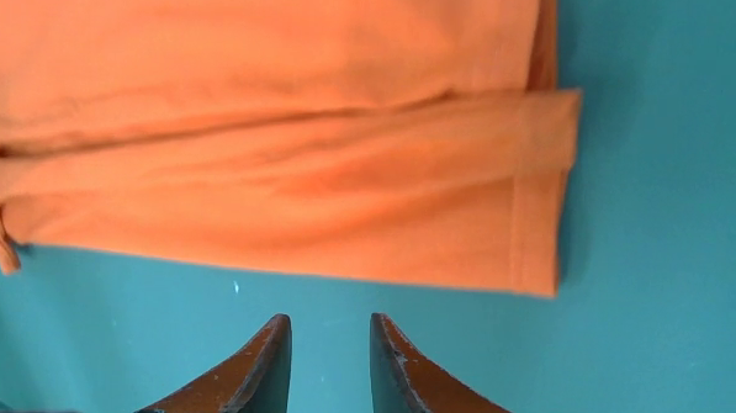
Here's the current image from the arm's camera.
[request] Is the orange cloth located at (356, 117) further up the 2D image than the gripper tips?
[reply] yes
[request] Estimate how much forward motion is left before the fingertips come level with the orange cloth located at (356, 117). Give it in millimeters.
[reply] 98
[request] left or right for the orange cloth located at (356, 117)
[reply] right
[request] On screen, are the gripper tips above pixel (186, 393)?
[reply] yes
